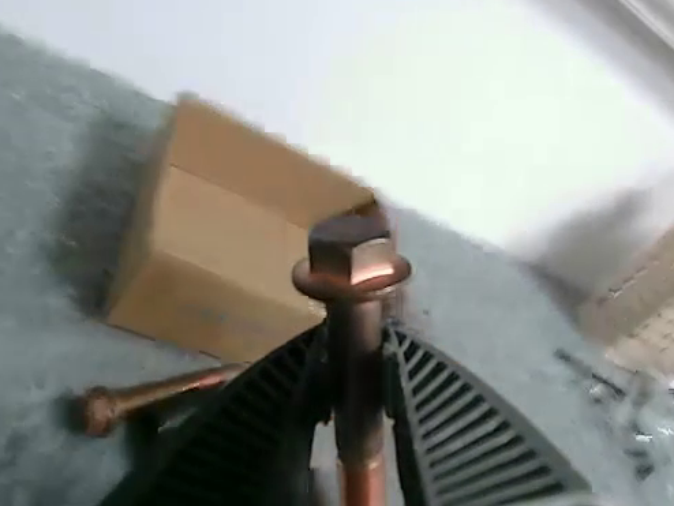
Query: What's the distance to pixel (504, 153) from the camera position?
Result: 54.3 cm
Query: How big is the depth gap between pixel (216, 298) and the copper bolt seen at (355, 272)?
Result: 17.6 cm
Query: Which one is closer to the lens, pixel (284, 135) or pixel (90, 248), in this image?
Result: pixel (90, 248)
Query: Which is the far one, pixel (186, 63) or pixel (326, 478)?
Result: pixel (186, 63)
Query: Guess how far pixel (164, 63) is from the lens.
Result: 44.1 cm
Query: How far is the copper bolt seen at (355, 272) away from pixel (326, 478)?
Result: 21.7 cm
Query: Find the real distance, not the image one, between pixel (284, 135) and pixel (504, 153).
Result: 19.8 cm
